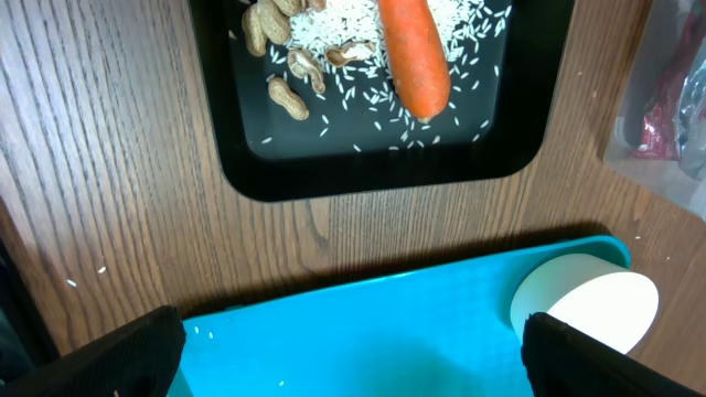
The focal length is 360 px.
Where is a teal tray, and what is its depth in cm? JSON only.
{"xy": [405, 334], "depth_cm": 32.3}
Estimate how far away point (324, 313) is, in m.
0.29
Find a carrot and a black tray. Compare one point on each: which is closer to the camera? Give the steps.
Carrot: at (415, 49), depth ≈ 18.7 cm
Black tray: at (312, 167), depth ≈ 22.9 cm
Depths: 18.7 < 22.9
Closer: carrot
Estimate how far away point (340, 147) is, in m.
0.23
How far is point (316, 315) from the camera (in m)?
0.29
